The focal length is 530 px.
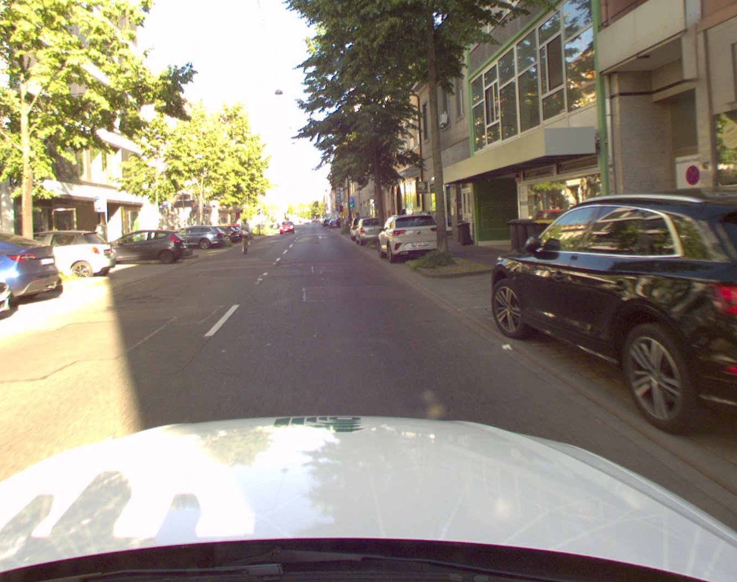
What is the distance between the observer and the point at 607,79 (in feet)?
38.7

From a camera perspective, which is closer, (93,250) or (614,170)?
(614,170)

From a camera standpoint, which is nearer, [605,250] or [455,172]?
[605,250]

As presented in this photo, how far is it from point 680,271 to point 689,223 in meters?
0.37

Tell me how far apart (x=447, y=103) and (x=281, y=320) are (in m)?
20.8

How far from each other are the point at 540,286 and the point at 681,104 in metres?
8.32

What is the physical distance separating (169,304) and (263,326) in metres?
3.36

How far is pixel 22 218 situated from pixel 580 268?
13697 millimetres

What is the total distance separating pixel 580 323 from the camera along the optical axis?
509cm

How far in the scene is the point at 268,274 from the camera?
14.5 m

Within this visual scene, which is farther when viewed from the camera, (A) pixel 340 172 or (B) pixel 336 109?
(A) pixel 340 172

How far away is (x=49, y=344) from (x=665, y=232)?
23.0 feet

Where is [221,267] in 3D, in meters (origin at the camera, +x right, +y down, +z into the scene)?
(-5.05, -0.79, 17.57)

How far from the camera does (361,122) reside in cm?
2282

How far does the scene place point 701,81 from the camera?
29.6ft

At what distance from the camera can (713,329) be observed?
3.56 meters

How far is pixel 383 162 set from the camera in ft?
85.6

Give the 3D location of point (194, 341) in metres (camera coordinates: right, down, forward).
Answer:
(-2.25, 0.62, 6.69)

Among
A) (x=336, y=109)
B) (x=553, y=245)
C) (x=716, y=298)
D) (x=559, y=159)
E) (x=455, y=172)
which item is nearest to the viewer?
(x=716, y=298)

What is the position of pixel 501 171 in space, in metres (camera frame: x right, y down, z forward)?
(4.32, -3.98, 17.98)

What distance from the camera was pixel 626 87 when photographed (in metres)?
11.6

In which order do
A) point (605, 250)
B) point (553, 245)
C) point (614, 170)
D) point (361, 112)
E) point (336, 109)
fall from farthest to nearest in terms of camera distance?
point (336, 109)
point (361, 112)
point (614, 170)
point (553, 245)
point (605, 250)

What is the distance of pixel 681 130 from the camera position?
38.2 ft
